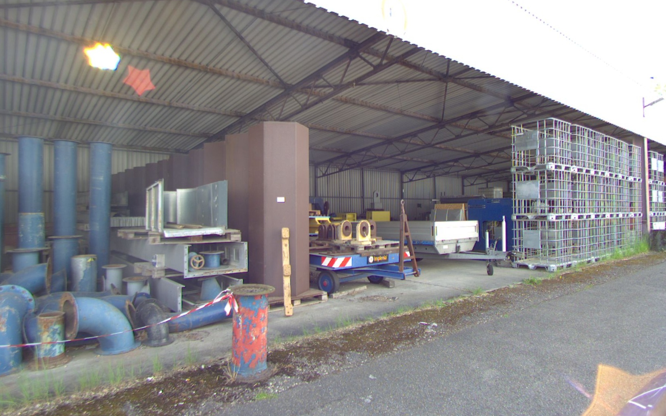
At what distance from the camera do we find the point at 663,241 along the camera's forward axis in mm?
13926

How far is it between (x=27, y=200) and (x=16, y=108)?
323 inches

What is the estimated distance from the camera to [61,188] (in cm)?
614

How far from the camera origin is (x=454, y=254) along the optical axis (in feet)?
30.7

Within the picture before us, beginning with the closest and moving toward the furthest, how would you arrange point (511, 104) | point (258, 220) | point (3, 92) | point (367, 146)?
point (258, 220) < point (3, 92) < point (511, 104) < point (367, 146)

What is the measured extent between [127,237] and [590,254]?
11.0 meters

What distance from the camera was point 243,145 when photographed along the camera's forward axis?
6.69 metres

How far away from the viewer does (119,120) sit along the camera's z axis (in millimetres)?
13578

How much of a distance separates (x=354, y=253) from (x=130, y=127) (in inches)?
438

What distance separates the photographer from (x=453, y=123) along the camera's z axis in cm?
1708

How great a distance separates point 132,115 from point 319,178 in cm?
1174

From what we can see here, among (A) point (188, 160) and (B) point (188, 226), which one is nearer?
(B) point (188, 226)

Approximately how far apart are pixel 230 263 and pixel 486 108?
41.0ft

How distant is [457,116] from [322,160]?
847cm

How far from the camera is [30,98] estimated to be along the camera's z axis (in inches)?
438

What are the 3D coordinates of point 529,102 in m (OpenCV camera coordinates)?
(7.35, -3.80, 15.37)

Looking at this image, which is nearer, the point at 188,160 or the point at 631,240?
the point at 188,160

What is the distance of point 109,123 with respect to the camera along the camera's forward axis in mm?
13559

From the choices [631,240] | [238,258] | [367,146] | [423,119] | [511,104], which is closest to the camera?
[238,258]

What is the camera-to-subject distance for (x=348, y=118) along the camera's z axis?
15627mm

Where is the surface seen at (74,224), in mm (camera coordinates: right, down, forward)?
(-4131, 257, 6277)

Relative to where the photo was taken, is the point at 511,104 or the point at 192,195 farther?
the point at 511,104

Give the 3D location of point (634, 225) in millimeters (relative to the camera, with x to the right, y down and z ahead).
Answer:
(10698, 580, 14752)
